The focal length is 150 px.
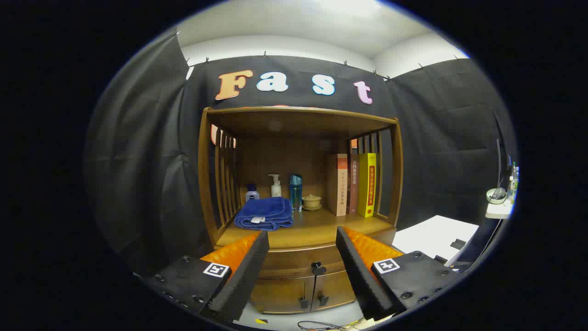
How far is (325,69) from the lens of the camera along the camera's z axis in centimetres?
101.8

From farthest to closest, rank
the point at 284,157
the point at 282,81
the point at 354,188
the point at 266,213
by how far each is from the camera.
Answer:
the point at 282,81 → the point at 284,157 → the point at 354,188 → the point at 266,213

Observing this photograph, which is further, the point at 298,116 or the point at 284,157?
the point at 284,157

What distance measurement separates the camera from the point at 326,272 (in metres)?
0.35

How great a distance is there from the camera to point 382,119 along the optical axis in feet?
1.31

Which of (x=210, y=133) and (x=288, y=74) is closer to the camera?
(x=210, y=133)

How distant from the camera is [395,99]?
43.07 inches

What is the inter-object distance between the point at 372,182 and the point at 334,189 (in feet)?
0.55

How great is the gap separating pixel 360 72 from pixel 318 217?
5.056 ft

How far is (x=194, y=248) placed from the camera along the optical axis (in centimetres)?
79.5

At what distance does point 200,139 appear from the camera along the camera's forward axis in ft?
1.03

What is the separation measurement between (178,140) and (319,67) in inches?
52.69

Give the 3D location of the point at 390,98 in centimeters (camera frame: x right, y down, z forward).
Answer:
(93.4, -85.1, 113.5)

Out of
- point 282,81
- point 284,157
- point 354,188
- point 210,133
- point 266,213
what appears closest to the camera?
point 210,133

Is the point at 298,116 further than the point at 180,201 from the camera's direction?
No

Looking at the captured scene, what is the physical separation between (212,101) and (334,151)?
94.9cm

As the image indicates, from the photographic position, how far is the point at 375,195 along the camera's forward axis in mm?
532

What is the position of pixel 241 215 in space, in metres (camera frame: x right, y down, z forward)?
(-0.187, 0.168, 0.455)

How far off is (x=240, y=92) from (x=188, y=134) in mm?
514

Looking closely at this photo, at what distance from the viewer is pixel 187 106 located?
0.81 meters

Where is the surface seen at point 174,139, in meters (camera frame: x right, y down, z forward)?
(-0.889, -0.266, 0.783)

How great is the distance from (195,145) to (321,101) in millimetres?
984

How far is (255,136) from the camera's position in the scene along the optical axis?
643mm
